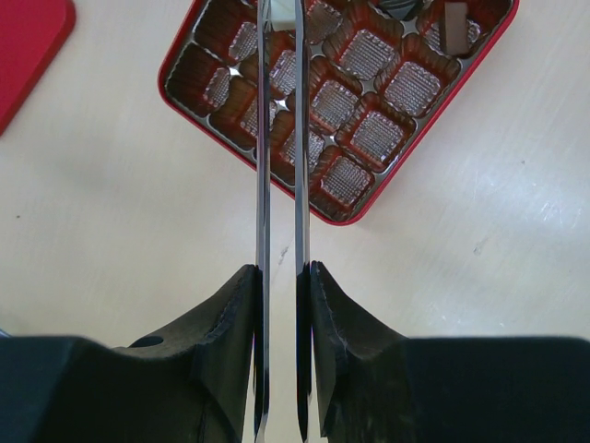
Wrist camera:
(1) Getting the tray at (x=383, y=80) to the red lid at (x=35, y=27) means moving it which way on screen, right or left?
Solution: Left
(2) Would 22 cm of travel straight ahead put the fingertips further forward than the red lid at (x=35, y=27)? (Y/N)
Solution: N
